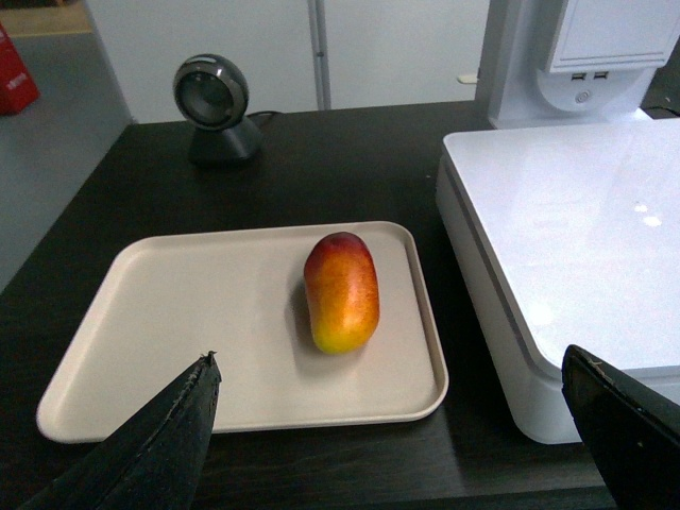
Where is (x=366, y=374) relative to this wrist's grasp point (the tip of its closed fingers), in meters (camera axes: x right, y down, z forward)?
(0.003, 0.061, 0.228)

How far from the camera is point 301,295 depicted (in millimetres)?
391

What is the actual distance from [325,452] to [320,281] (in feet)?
0.405

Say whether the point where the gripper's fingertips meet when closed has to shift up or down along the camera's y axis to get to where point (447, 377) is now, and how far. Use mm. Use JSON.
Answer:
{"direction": "down", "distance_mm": 59}

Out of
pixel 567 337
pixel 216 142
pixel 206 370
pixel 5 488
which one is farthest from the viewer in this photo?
pixel 216 142

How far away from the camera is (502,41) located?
18.09 inches

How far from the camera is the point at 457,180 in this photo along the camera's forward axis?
0.375 meters

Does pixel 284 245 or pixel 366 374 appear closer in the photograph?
pixel 366 374

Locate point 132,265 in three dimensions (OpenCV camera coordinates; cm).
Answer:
(-22.3, 0.0, 43.5)

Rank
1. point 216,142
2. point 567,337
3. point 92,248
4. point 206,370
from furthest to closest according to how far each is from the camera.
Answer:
point 216,142 → point 92,248 → point 567,337 → point 206,370

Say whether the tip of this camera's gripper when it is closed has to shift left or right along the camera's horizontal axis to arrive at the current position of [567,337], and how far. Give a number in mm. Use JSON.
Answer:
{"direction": "right", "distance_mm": 115}

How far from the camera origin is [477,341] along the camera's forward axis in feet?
1.127

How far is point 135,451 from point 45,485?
0.977ft

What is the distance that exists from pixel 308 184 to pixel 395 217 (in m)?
0.129

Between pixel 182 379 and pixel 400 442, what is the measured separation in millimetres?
236

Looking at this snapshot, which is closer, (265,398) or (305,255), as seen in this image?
(265,398)

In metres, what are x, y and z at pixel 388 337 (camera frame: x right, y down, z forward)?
(0.031, 0.059, 0.352)

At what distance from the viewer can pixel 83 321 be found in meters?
0.367

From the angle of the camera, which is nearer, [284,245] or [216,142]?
[284,245]

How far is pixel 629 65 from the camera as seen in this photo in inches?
16.99

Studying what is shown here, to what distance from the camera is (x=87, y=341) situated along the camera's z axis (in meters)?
0.362

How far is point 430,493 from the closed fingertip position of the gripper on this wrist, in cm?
21.0

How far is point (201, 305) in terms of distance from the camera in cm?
38.9

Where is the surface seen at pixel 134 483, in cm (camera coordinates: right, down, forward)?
(-3.4, 3.4, 6.6)

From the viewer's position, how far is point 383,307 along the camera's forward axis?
1.233 feet

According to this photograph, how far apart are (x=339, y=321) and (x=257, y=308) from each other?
10.0cm

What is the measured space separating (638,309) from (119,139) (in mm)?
698
